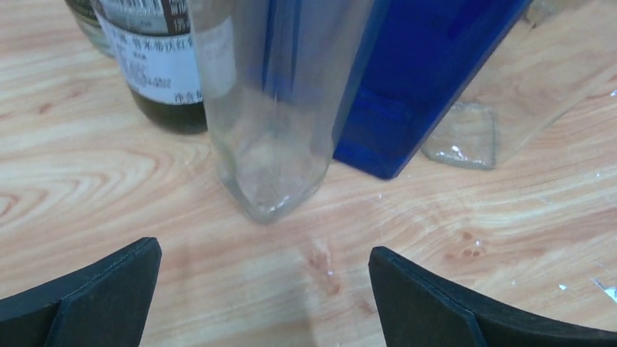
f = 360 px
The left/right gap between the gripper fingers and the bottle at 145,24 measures 53 mm to the left.
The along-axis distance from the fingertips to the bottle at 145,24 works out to 78 mm.
